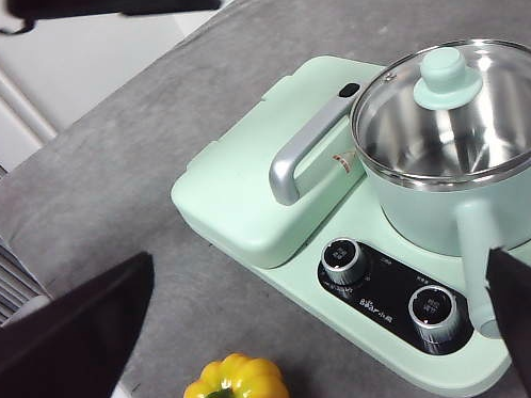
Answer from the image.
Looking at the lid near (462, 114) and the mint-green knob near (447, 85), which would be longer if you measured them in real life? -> lid
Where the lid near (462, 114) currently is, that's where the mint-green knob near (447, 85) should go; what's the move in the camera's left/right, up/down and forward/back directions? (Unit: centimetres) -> right by 1.4 / down by 1.9 / forward by 1.1
